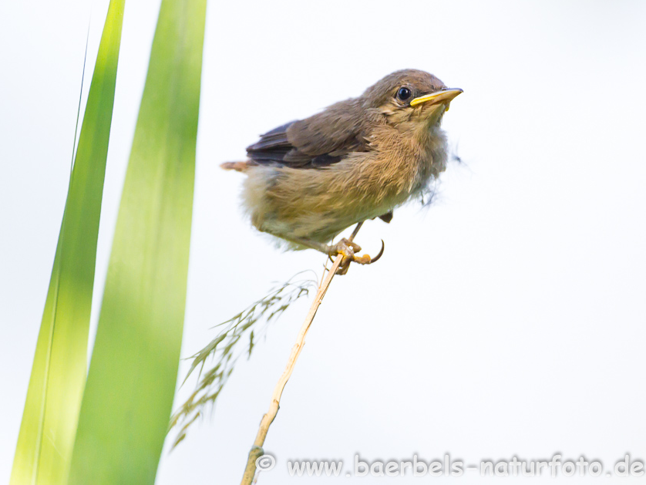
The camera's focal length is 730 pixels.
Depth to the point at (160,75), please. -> 6 inches
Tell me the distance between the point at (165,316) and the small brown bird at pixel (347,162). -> 4 inches
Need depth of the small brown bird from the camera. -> 9 inches
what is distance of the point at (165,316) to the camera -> 6 inches
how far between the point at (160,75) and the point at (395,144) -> 4 inches
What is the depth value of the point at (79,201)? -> 6 inches
